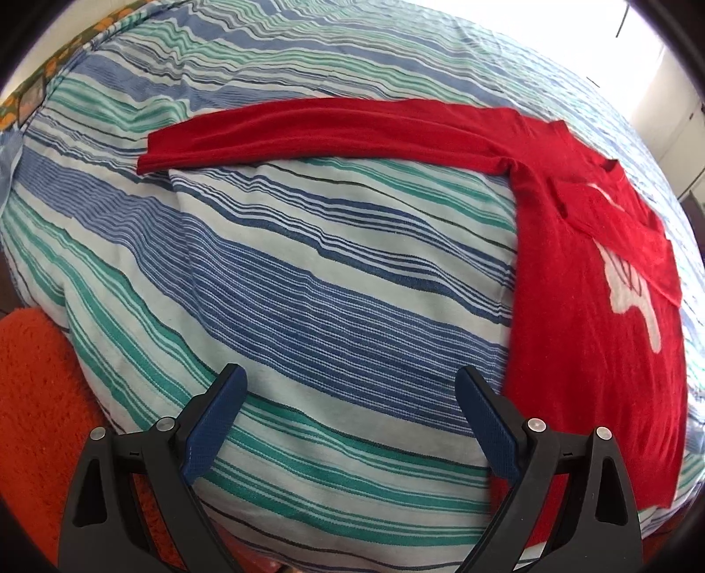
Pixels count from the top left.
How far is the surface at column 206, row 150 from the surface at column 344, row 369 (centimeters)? 19.6cm
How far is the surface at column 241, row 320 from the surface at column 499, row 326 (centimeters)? 13.2cm
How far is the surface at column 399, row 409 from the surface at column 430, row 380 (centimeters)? 2.0cm
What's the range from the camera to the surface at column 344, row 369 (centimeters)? 11.8cm
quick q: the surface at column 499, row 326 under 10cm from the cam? No
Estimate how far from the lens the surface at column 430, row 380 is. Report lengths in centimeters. 11.9cm
